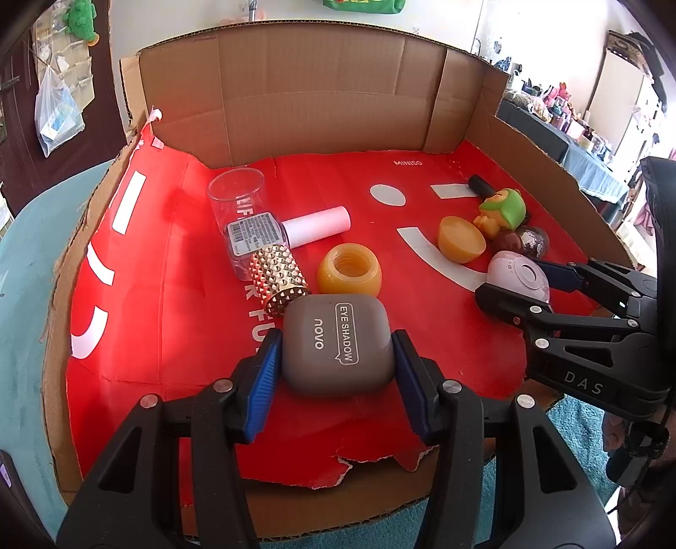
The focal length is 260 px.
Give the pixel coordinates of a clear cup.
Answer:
[238, 199]

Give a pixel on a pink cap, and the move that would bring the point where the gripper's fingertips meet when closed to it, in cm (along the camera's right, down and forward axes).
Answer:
(291,230), offset (-2.5, -5.8, 2.0)

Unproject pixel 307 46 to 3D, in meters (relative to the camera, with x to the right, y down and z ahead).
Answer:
(-0.023, -0.184, 0.155)

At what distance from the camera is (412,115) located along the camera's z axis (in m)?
0.236

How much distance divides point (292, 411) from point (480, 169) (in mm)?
307

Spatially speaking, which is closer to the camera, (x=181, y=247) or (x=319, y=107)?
(x=181, y=247)

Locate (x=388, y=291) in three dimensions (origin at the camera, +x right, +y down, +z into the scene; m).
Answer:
(0.031, 0.013, 0.150)

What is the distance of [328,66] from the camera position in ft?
0.575

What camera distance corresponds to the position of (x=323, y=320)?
0.367 ft

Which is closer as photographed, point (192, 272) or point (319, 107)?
point (192, 272)

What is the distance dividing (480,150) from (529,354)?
0.266 m

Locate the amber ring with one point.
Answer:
(349,271)

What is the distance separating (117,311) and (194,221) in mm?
87

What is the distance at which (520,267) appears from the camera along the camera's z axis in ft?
0.468

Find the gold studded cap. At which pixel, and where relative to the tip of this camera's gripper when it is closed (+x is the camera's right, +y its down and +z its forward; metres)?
(279, 284), offset (-0.027, -0.028, -0.007)

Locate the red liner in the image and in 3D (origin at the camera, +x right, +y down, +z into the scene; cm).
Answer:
[169,330], at (-8.3, 3.0, 10.9)

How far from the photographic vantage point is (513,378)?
11.6cm

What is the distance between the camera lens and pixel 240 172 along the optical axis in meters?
0.160

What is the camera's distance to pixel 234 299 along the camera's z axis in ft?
0.452

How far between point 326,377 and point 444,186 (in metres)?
0.224

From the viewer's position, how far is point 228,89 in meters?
0.165

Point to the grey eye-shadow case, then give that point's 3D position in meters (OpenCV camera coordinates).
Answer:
(337, 343), at (0.001, 0.030, 0.105)

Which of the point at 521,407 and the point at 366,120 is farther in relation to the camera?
the point at 366,120
